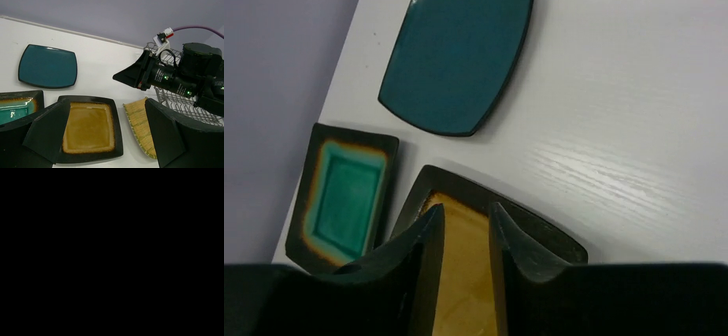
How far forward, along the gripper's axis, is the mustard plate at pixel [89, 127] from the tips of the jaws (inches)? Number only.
3.3
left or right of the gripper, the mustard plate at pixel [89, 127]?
left
